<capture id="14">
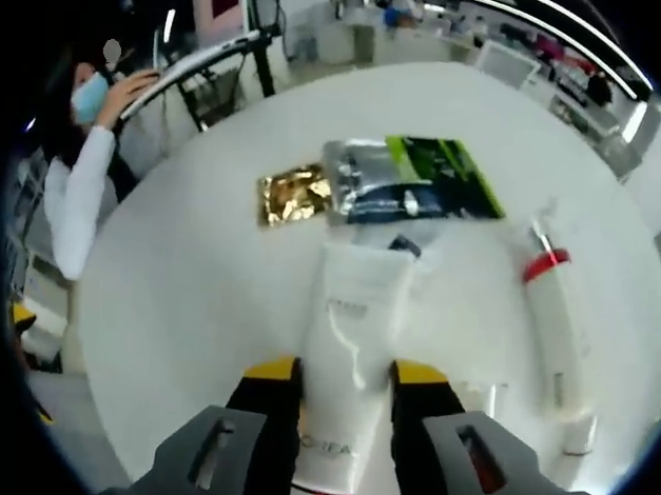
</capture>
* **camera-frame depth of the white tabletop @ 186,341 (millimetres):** 134
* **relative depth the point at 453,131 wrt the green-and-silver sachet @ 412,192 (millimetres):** 55
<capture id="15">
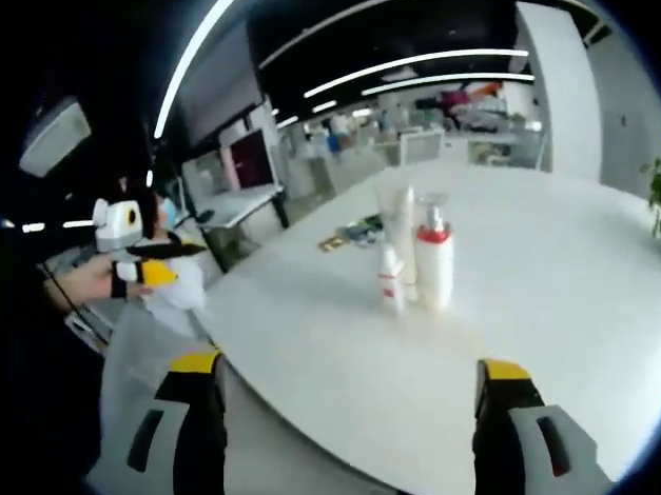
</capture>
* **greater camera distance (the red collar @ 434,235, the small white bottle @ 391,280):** small white bottle
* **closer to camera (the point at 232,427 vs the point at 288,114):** point at 232,427
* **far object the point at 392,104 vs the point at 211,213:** point at 392,104
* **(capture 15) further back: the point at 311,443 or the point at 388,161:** point at 388,161
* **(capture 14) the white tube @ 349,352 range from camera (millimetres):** 108
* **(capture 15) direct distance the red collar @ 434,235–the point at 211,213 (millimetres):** 858
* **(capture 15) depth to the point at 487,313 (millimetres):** 251
